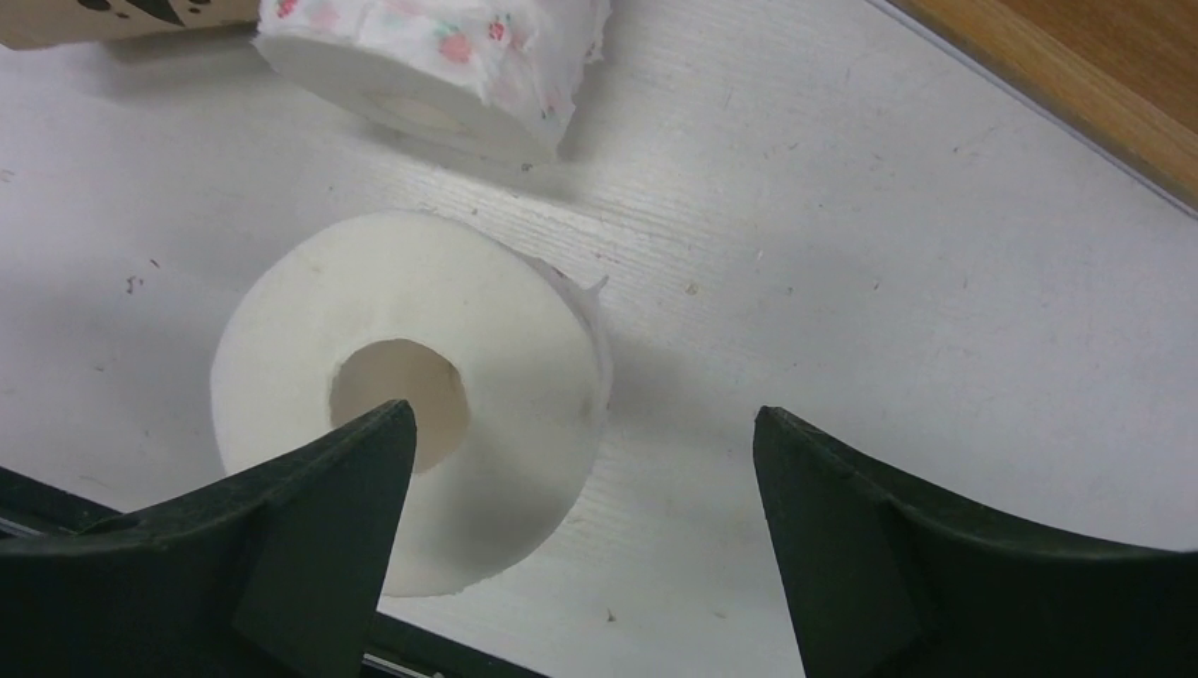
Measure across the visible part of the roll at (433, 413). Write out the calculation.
True size ≈ 11.0 cm
Edge pixels: (231, 320), (582, 482)
Size in the image = sqrt((582 - 231)^2 + (482 - 320)^2) = 387 px
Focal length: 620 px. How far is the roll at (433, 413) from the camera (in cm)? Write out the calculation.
Distance from the camera = focal length * true size / size in the image = 620 * 11.0 / 387 = 17.6 cm
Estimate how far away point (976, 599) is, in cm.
6.3
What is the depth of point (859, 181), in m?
0.271
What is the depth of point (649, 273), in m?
0.279
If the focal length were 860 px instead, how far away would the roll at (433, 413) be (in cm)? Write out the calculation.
Distance from the camera = focal length * true size / size in the image = 860 * 11.0 / 387 = 24.4 cm
